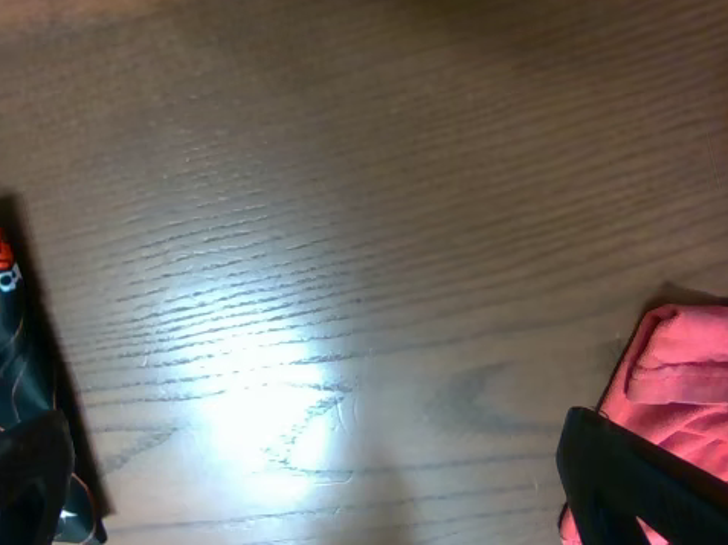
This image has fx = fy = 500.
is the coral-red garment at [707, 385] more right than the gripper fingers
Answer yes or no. Yes
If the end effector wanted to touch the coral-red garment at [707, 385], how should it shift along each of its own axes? Right 17.8 centimeters, then down 6.9 centimeters, then forward 10.9 centimeters
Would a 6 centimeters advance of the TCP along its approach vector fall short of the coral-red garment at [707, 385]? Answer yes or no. Yes
